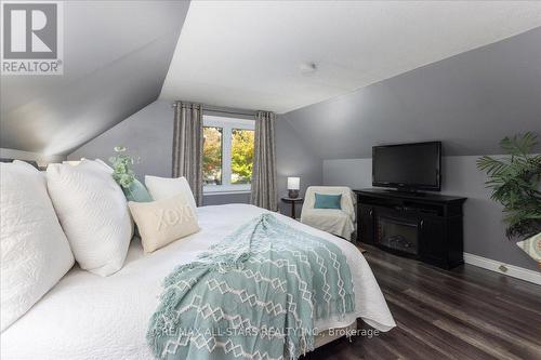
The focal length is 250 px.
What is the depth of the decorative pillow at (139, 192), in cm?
184.9
